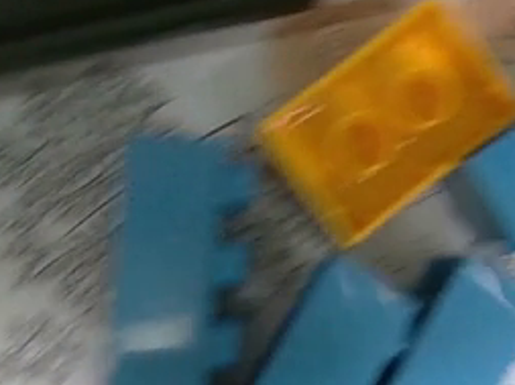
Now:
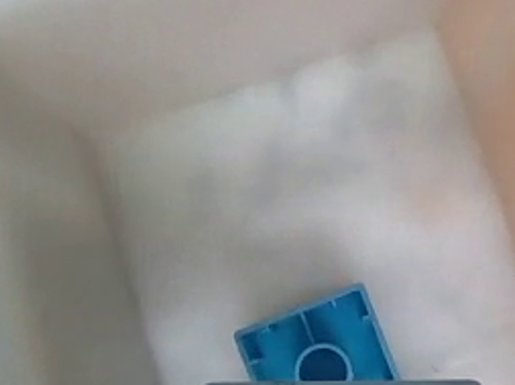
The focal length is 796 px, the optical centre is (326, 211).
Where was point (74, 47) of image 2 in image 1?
out of view
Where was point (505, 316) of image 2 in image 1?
out of view
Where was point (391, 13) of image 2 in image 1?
out of view
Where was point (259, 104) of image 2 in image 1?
out of view
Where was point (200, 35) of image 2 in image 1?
out of view
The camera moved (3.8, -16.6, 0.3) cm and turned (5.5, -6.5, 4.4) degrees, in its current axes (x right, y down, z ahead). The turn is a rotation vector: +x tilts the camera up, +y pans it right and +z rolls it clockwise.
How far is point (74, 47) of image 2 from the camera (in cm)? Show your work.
Match in image 1: out of view, so can't triangulate
Estimated depth: about 15.8 cm
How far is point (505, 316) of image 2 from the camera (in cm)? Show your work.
Match in image 1: out of view, so can't triangulate
Estimated depth: about 20.1 cm
